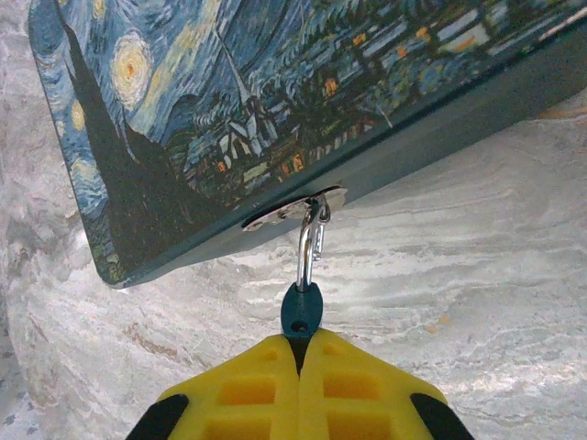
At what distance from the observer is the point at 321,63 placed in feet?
0.25

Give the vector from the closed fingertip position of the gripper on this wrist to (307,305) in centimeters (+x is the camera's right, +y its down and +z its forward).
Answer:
(0.2, -1.3, 0.2)

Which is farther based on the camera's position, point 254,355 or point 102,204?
point 102,204

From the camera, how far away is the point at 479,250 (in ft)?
0.45

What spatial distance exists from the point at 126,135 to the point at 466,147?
0.395 ft

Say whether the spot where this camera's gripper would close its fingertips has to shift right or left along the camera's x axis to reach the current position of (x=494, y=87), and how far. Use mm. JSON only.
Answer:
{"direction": "right", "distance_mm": 39}

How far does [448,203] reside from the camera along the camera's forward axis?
140 mm

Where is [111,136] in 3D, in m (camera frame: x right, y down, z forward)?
(-0.064, -0.030, 0.124)

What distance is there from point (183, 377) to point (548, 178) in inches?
10.05

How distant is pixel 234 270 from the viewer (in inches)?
8.43

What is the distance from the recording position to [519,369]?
13.5 centimetres

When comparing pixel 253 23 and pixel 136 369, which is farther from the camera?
pixel 136 369

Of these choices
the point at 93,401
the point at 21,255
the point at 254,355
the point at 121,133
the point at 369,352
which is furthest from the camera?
the point at 21,255

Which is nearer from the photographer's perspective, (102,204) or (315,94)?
(315,94)

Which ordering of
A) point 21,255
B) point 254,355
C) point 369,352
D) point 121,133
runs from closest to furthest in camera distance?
1. point 254,355
2. point 121,133
3. point 369,352
4. point 21,255

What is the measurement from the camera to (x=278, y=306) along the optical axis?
19.9 cm

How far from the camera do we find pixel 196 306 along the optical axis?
24.0cm

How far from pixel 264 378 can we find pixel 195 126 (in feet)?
0.22

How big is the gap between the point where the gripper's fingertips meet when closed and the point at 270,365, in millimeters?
19

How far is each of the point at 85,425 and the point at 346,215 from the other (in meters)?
0.40

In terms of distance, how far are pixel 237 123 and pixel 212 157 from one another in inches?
0.49

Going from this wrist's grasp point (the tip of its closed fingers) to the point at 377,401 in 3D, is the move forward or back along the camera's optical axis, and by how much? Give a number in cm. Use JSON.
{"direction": "back", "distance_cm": 2.9}

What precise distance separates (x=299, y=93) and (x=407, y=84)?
0.077ft

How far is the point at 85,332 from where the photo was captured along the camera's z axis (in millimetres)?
345

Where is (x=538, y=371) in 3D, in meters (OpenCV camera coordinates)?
(0.091, 0.056, 0.132)

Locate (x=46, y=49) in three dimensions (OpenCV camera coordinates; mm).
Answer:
(-101, -70, 145)

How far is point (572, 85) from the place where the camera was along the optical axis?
9.9 centimetres
